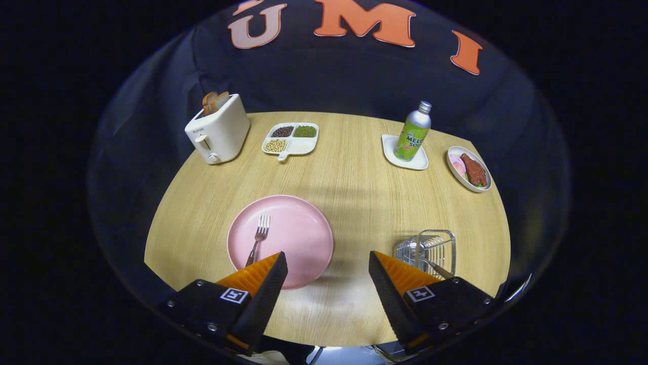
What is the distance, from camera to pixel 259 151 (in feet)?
1.445

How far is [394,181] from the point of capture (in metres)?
0.377

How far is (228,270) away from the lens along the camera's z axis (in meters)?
0.244

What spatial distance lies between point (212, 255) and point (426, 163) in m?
0.585

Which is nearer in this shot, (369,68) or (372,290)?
(372,290)

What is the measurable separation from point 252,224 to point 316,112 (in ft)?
1.626

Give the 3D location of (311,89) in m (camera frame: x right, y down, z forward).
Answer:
(-0.068, -0.460, 0.555)

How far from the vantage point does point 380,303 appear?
21.5 cm

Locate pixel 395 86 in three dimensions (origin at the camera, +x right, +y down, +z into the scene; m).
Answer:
(0.254, -0.440, 0.469)

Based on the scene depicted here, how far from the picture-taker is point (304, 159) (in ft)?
1.364

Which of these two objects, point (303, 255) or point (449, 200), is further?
point (449, 200)

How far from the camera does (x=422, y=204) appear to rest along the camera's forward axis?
33.9 cm

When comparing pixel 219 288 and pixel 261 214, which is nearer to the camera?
pixel 219 288

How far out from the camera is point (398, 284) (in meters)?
0.082

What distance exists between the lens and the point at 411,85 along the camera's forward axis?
441 millimetres

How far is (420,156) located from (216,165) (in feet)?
1.974

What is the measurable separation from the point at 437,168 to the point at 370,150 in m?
0.208
